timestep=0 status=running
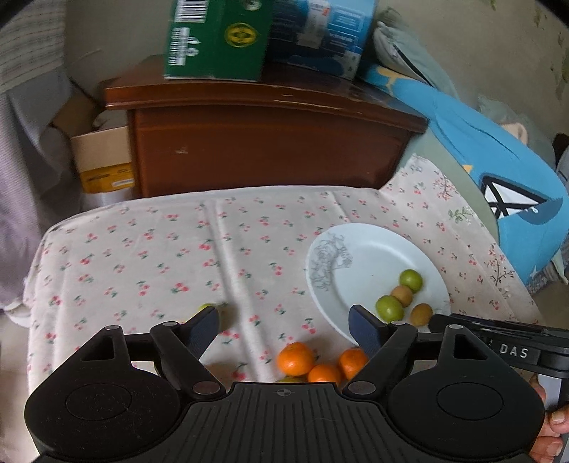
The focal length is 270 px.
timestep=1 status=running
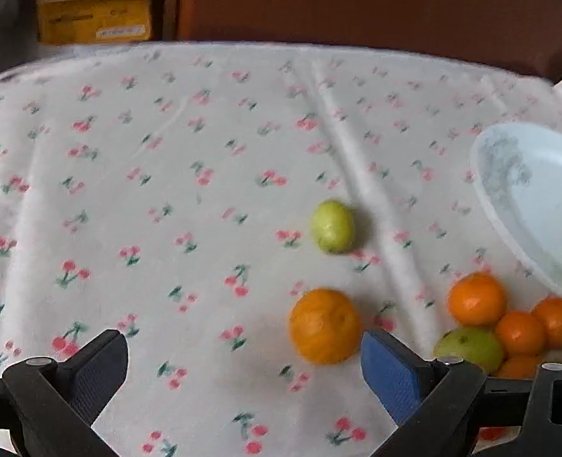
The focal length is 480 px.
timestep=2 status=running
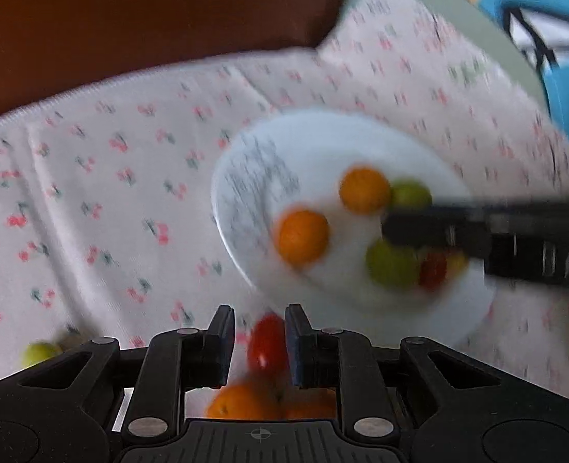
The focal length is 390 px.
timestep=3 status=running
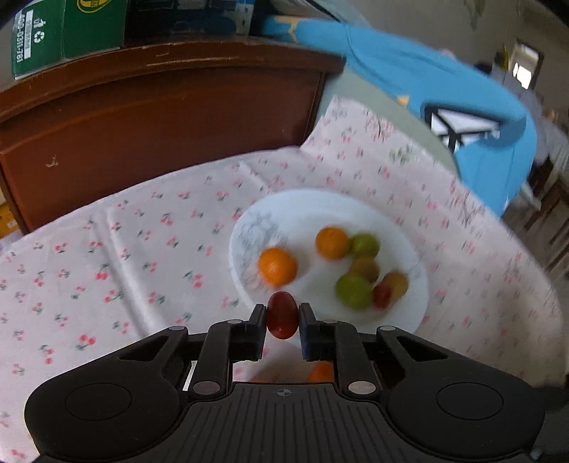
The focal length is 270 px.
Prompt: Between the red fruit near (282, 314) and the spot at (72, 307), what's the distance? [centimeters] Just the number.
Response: 18.9

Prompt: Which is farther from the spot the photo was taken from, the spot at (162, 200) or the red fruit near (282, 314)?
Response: spot at (162, 200)

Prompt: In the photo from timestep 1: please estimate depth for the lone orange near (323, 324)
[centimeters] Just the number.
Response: 20.5

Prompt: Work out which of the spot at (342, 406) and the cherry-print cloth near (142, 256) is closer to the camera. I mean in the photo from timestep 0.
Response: spot at (342, 406)

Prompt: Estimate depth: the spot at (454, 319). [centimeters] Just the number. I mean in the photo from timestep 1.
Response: 24.8

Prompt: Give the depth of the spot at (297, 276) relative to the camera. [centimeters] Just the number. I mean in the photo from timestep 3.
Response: 24.4

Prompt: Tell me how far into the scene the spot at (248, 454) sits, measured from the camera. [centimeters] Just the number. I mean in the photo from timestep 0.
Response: 3.9

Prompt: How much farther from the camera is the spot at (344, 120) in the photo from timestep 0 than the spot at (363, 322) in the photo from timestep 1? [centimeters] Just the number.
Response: 12.2

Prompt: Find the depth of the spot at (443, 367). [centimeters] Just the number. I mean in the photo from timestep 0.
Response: 6.2

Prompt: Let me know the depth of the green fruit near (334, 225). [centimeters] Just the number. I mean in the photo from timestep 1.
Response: 25.6

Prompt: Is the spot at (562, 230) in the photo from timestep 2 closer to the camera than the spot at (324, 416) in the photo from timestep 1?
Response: yes

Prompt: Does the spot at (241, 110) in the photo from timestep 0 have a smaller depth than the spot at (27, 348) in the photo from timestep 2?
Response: no

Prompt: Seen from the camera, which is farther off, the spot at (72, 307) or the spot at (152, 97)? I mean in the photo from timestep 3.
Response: spot at (152, 97)

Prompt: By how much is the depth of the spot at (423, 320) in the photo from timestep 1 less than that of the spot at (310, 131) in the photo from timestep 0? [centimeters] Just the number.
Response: 11.6

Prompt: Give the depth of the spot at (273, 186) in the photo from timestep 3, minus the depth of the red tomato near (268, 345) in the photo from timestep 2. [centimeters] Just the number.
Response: 15.2

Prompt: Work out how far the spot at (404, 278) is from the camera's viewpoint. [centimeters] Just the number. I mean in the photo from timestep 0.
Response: 30.7

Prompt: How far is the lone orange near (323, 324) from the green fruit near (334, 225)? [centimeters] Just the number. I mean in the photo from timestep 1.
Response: 6.7

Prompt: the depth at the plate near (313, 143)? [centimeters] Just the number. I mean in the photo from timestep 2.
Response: 29.3

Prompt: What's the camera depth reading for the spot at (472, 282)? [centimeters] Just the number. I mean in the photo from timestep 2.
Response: 23.9

